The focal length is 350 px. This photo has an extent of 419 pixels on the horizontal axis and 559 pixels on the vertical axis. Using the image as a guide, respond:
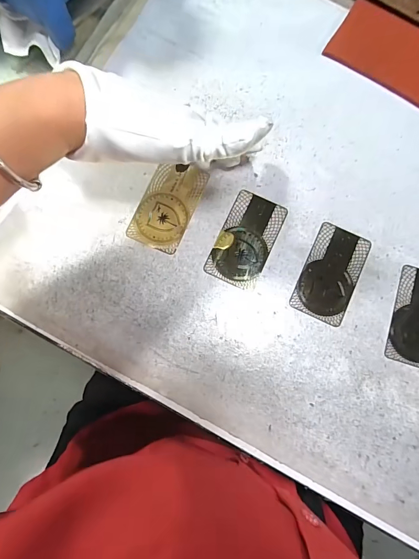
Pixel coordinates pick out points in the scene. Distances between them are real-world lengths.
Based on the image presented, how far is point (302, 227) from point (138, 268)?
155 mm

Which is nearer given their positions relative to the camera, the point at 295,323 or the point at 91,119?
the point at 91,119

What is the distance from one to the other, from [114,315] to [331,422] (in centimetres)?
20.5

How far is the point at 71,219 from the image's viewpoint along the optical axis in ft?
1.044

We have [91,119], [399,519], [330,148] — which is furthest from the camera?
[330,148]

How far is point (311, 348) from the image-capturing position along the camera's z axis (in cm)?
30.1

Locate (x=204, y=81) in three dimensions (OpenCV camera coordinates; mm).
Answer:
(-5, -196, 346)

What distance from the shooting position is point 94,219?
31.8 cm

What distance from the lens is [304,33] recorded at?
1.174 feet

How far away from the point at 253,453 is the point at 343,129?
31.0cm

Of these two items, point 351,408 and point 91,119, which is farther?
point 351,408

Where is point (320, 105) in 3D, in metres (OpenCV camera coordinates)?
(0.110, -0.171, 0.344)

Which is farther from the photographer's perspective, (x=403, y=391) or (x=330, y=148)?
(x=330, y=148)

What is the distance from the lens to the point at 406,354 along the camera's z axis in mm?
308

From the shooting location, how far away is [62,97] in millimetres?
190

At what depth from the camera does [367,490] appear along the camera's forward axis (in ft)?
0.929

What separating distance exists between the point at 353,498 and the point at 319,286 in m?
0.174

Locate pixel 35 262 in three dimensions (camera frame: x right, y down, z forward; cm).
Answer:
(-15.4, -1.5, 30.8)

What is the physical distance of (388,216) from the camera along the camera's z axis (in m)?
0.328

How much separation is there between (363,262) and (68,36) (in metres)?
0.361

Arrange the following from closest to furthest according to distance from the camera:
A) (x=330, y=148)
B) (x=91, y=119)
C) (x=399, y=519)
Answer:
1. (x=91, y=119)
2. (x=399, y=519)
3. (x=330, y=148)

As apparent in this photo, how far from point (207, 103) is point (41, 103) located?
196mm

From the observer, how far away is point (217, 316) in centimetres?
30.5
